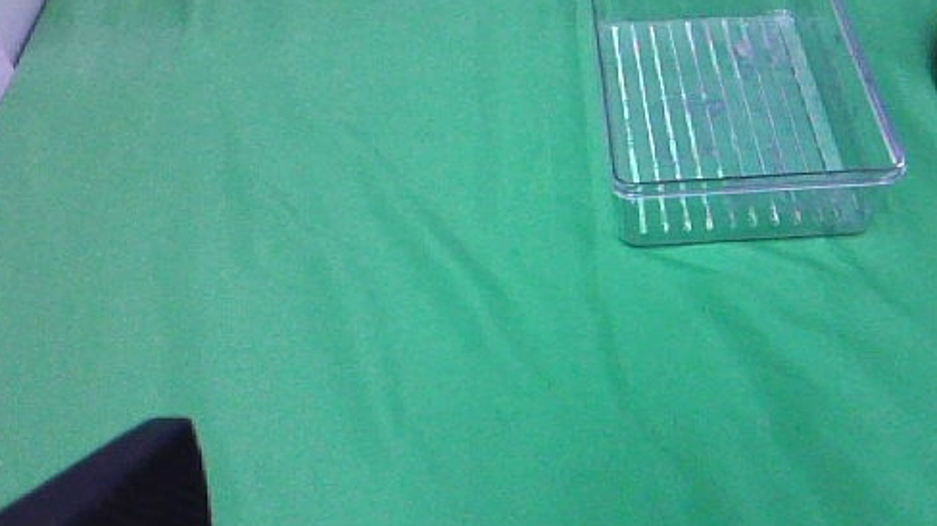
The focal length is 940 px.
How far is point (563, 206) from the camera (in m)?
0.476
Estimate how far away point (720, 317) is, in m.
0.432
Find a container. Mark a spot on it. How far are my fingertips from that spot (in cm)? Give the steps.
Where the fingertips would meet: pixel (583, 477), depth ~ 12.1 cm
Container: pixel (747, 125), depth ~ 51.0 cm
Forward = object depth - fingertip depth = 51.0 - 12.1 = 38.9 cm
Right of the fingertips ~ 8.8 cm
Down from the fingertips ~ -8.7 cm
Total distance = sqrt(forward**2 + right**2 + down**2) = sqrt(38.9**2 + 8.8**2 + (-8.7)**2) = 40.8 cm
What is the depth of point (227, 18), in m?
0.570
